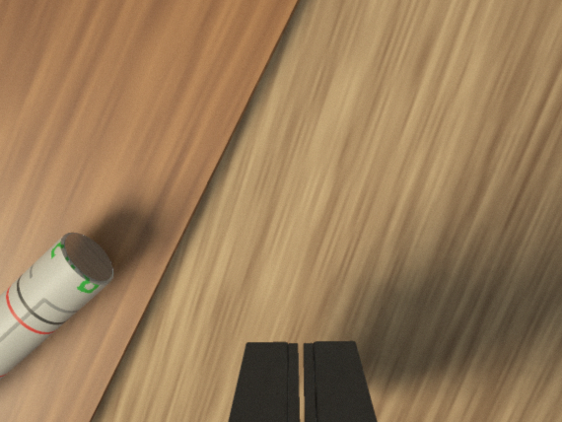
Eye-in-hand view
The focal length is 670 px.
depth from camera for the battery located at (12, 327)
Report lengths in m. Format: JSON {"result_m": 0.11}
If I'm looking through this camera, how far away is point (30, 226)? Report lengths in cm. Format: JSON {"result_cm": 11}
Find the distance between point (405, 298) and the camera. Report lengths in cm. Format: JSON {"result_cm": 11}
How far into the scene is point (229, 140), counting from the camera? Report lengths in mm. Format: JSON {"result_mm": 105}
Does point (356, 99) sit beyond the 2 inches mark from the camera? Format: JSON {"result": true}
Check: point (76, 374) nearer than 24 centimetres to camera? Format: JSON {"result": true}
